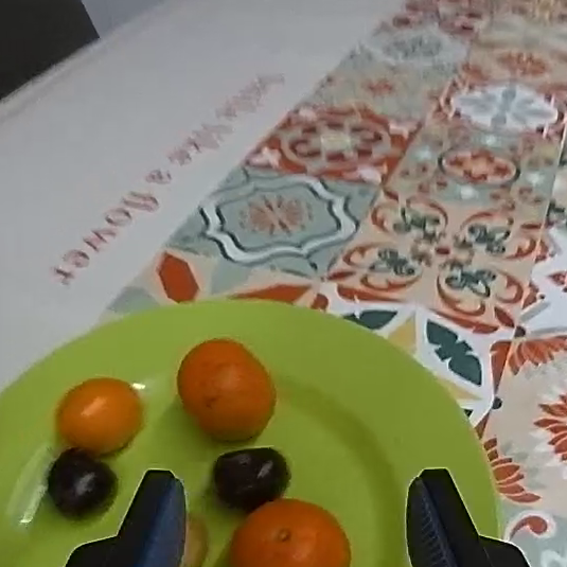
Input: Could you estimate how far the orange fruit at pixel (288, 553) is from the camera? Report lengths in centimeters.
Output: 19.3cm
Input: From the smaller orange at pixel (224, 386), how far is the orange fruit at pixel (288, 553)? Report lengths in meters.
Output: 0.075m
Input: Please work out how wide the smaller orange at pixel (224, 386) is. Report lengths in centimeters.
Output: 4.2cm
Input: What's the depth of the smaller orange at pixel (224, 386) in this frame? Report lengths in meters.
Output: 0.247m
